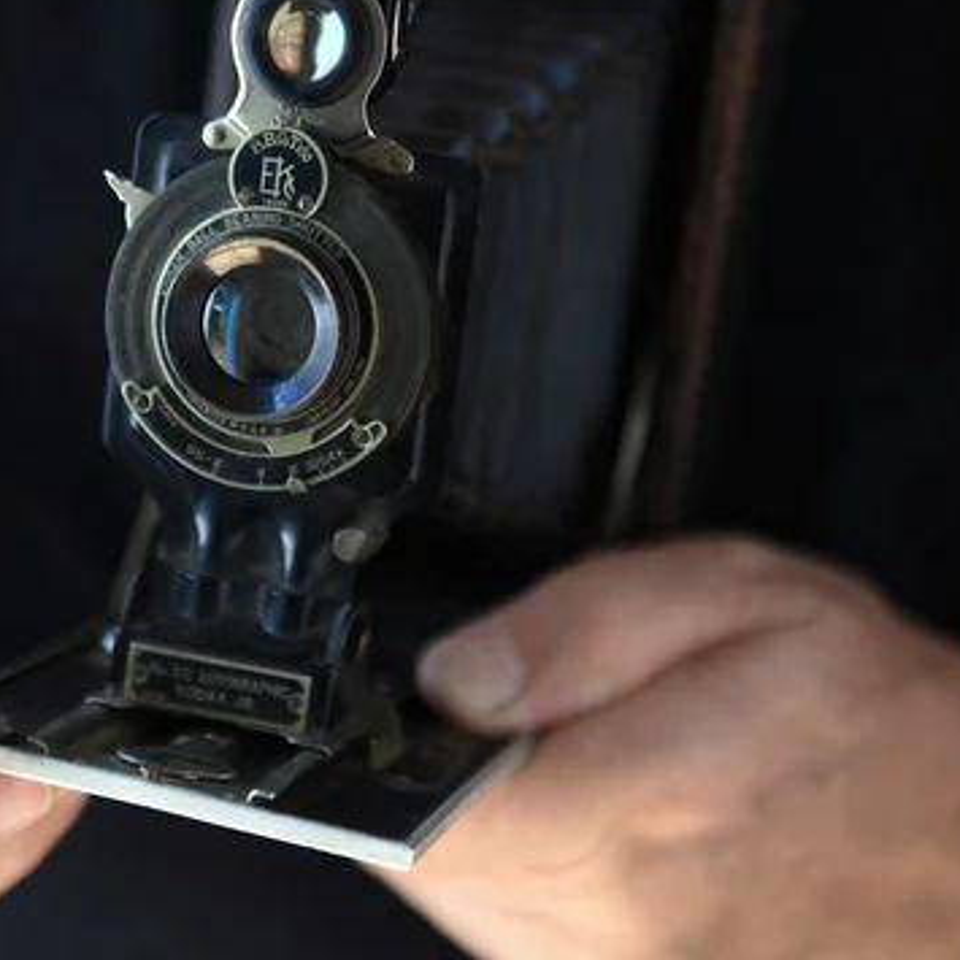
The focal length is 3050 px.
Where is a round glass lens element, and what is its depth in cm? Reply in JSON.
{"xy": [260, 323], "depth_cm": 43.7}
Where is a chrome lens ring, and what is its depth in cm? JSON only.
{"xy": [255, 328], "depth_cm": 43.8}
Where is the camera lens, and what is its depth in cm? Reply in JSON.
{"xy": [309, 39], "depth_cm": 42.7}
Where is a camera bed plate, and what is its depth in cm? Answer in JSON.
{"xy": [233, 766], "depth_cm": 43.4}
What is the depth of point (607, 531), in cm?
55.2
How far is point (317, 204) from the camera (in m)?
0.429
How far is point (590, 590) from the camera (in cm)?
49.7
